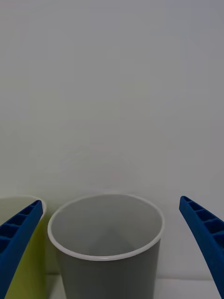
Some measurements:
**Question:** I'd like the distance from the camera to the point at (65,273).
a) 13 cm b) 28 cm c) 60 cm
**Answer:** b

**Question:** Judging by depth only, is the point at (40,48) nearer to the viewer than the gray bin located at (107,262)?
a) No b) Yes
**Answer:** a

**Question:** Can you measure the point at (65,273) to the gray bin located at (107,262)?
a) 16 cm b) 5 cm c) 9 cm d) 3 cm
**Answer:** c

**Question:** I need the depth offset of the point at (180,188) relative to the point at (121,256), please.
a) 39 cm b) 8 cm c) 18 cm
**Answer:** c

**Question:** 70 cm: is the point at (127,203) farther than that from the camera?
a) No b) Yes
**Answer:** a

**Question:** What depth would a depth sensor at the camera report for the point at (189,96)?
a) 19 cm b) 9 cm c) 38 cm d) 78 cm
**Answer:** c

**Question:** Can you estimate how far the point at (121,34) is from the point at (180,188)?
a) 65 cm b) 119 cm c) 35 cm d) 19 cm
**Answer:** c

